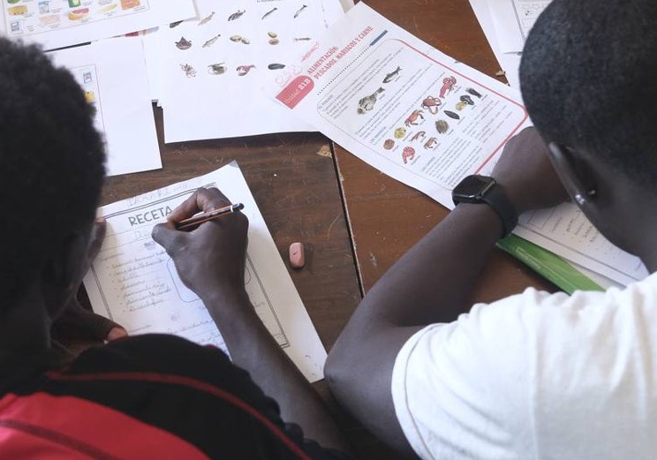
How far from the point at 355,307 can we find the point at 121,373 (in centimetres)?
32

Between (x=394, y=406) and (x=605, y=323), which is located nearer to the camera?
(x=605, y=323)

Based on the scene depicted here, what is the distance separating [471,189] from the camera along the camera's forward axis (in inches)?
35.7

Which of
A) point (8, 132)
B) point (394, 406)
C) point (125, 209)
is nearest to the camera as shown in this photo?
point (8, 132)

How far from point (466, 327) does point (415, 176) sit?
0.33 metres

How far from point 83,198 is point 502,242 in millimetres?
503

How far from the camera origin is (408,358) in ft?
2.37

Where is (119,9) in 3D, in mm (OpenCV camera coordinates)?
(-305, -322, 1100)

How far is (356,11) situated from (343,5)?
0.04 m

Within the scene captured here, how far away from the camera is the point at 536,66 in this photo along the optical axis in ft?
2.33

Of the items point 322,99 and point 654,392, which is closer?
point 654,392

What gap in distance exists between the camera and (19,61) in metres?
0.59

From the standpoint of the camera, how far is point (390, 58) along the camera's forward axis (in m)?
1.07

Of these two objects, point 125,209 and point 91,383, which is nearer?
point 91,383

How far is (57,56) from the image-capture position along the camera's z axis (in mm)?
1044

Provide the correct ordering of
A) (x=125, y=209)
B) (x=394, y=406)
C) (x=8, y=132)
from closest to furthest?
(x=8, y=132) → (x=394, y=406) → (x=125, y=209)

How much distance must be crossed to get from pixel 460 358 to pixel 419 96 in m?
0.48

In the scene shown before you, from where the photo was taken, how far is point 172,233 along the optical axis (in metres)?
0.87

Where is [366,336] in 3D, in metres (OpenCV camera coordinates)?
(0.04, 0.11, 0.79)

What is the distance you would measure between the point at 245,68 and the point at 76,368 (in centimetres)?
57

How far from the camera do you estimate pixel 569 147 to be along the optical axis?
2.34ft

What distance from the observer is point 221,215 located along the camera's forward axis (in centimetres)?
89

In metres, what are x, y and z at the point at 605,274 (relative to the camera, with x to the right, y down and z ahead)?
(0.31, 0.05, 0.88)
